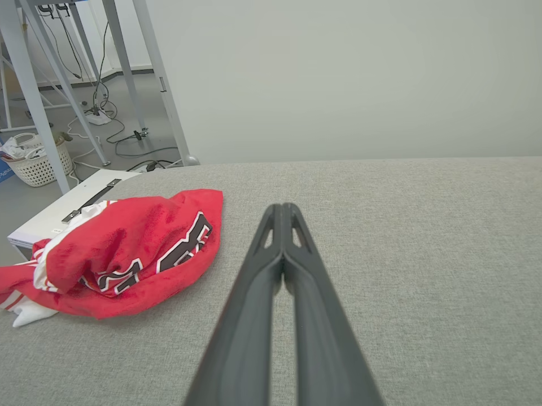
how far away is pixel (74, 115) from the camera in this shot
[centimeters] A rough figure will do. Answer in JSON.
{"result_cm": 195}
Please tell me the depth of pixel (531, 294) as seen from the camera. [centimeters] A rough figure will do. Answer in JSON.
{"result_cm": 23}
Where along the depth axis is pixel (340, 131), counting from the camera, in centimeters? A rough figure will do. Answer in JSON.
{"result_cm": 65}
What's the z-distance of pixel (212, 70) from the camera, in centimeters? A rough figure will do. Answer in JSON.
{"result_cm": 60}
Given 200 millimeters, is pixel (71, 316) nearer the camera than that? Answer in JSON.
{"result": false}
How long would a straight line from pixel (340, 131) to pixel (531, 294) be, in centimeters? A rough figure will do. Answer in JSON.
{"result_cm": 49}
